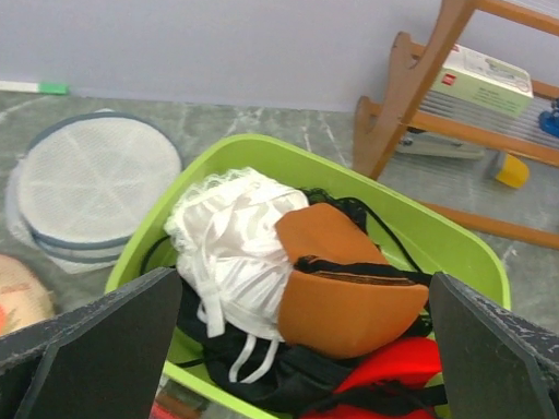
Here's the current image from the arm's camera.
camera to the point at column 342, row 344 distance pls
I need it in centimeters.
Close to 38.0 cm.
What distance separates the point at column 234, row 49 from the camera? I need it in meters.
I'd say 0.604 m.
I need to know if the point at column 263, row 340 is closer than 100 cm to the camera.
Yes
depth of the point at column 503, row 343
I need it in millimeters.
Maybe 85 mm.
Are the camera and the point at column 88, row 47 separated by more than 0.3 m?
Yes
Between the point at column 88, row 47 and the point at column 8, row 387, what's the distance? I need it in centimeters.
About 58.1 cm.
